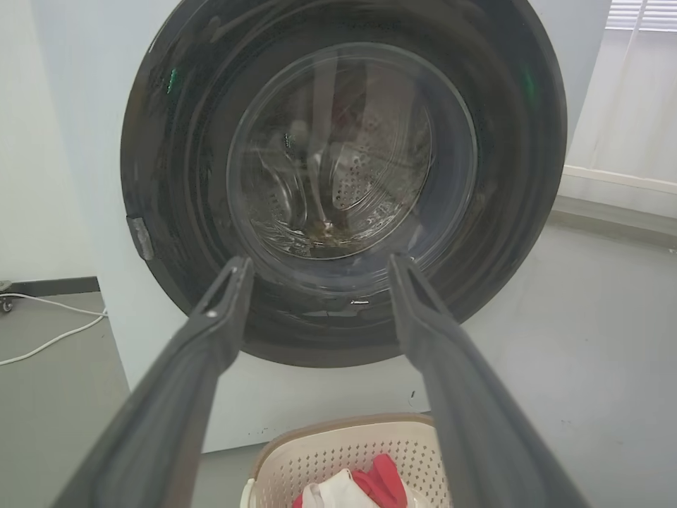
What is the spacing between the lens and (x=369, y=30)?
34.0 cm

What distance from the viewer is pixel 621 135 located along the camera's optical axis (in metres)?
1.53

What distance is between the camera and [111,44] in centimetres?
30.0

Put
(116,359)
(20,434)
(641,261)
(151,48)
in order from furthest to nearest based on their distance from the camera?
(641,261) → (116,359) → (20,434) → (151,48)

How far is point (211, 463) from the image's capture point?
1.984ft

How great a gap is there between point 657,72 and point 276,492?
6.504 feet

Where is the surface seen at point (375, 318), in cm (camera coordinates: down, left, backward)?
(9.3, -5.3, -50.6)

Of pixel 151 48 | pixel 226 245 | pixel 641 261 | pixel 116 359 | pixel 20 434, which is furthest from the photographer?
pixel 641 261

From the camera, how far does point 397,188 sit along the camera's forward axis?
496mm

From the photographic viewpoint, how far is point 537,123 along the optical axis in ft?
1.32

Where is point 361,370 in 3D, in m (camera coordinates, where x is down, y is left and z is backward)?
(0.194, -0.038, -0.587)

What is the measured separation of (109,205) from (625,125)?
1.98m

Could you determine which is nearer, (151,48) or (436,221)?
(151,48)

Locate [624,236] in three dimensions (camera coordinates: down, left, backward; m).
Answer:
(-0.078, -1.236, -1.496)

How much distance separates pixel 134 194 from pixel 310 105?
0.22 meters

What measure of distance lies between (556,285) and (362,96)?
41.15 inches

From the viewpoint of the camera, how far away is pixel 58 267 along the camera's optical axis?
98.4 cm

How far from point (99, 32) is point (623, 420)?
104.3 centimetres

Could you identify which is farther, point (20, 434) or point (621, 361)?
point (621, 361)

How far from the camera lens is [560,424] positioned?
0.69 m

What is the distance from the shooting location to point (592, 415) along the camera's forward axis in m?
0.71

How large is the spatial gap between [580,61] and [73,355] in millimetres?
1133

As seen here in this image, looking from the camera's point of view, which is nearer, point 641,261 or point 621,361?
point 621,361
